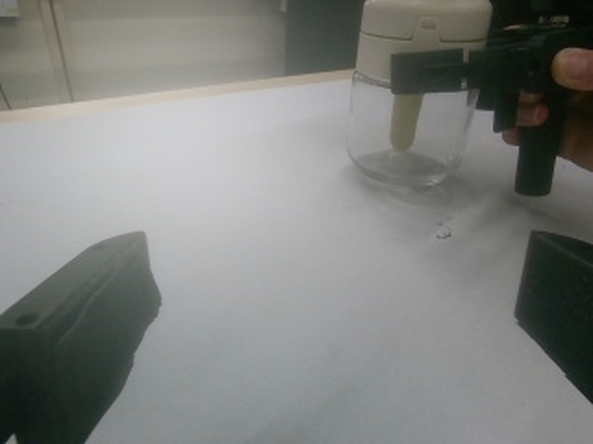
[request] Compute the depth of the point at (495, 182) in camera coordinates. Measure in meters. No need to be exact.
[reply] roughly 0.33 m
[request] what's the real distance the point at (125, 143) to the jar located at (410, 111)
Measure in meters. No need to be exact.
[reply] roughly 0.22 m
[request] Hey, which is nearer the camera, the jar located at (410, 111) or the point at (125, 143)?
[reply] the jar located at (410, 111)
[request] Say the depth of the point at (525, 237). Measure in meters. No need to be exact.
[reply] roughly 0.27 m
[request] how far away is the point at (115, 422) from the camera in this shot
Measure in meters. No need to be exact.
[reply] roughly 0.14 m
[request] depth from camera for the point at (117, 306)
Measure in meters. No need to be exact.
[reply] roughly 0.07 m
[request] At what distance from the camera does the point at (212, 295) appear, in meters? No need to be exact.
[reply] roughly 0.20 m
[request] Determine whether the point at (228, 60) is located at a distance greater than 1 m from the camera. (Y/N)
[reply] Y
